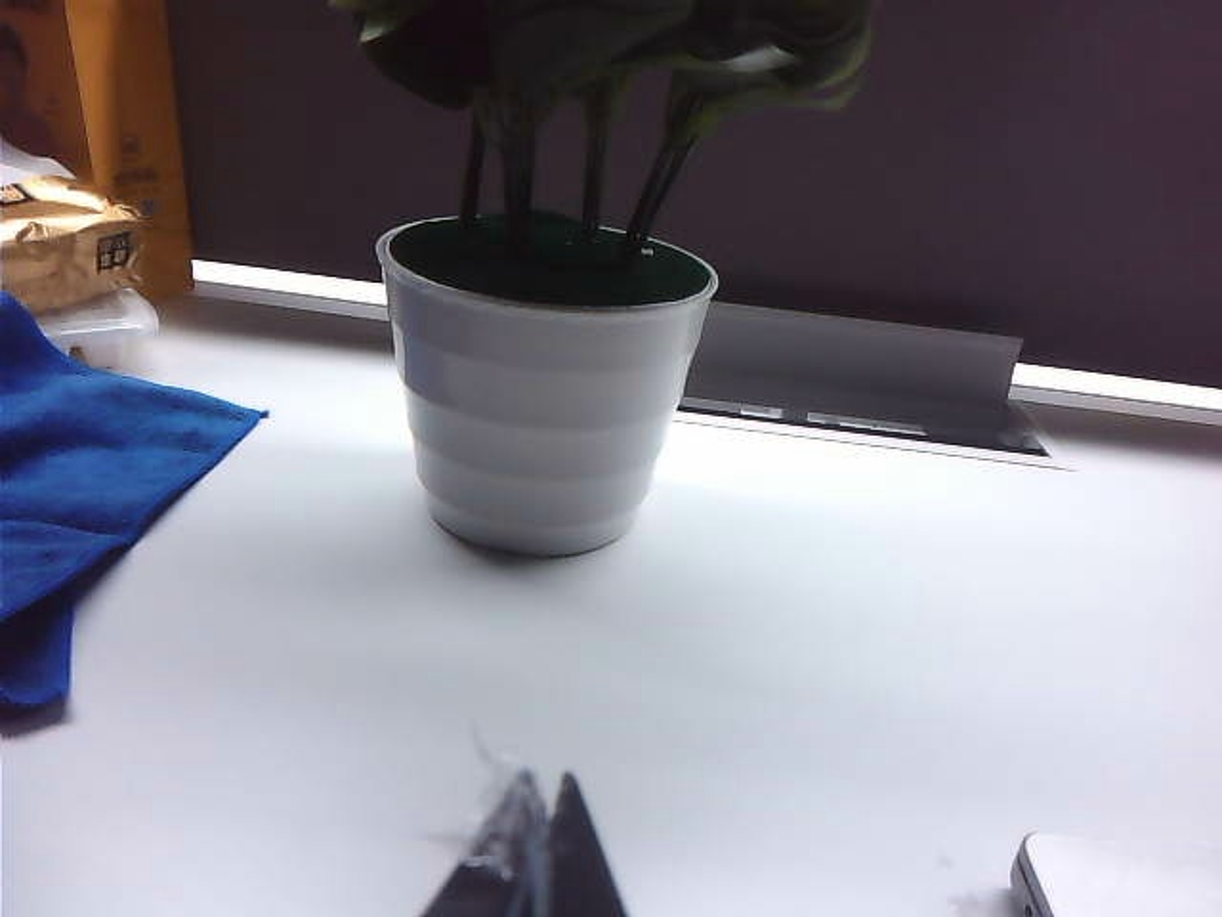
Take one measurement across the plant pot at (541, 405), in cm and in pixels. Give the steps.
Physical size ~ 12.5 cm
Edge pixels: (401, 379), (674, 408)
Apparent size = sqrt((674 - 401)**2 + (408 - 379)**2) = 275 px
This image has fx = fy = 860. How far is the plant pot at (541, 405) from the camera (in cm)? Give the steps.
Distance = focal length * physical size / apparent size = 860 * 12.5 / 275 = 39.1 cm
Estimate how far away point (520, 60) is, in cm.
31.1
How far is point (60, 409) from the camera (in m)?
0.454
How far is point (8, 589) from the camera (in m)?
0.328
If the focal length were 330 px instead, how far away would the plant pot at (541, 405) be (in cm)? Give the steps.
Distance = focal length * physical size / apparent size = 330 * 12.5 / 275 = 15.0 cm
